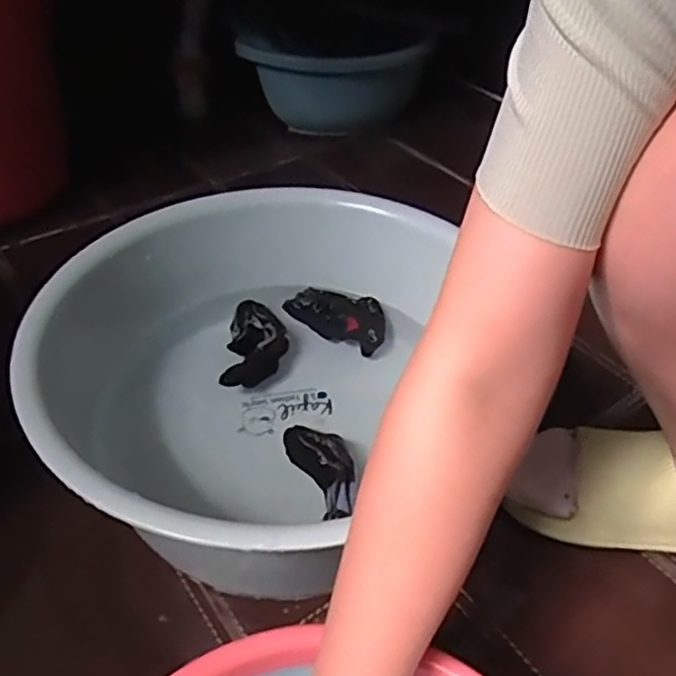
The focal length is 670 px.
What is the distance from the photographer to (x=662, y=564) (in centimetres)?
52.6

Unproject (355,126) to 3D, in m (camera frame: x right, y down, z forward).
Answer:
(0.027, -0.329, 1.041)

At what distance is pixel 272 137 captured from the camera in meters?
1.076

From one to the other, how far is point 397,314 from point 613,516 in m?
0.272

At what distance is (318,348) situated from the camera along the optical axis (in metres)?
0.662

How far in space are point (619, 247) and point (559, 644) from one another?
0.396 meters

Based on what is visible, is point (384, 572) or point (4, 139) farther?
point (4, 139)

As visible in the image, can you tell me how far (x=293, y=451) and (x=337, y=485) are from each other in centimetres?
5.4

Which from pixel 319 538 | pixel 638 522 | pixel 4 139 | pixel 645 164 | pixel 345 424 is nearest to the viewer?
pixel 645 164

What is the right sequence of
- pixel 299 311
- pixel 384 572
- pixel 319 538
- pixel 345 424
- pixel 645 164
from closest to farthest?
pixel 645 164 → pixel 384 572 → pixel 319 538 → pixel 345 424 → pixel 299 311

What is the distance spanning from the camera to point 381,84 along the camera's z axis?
1.038 m

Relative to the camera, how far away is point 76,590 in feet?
2.151

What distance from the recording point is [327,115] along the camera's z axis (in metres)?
1.037

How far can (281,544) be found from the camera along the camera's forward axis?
0.365 metres

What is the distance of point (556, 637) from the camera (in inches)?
21.29

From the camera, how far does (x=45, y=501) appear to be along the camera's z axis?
639 mm

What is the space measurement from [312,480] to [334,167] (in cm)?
64.0

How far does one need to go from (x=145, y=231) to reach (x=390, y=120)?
0.579m

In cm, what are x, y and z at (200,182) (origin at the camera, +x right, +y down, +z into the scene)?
(-19.6, -22.1, 95.3)

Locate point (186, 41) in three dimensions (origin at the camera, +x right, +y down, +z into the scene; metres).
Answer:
(-0.229, -0.449, 1.013)

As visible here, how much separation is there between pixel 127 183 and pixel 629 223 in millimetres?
877

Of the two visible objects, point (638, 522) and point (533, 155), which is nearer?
point (533, 155)

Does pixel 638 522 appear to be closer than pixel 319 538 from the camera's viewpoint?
No
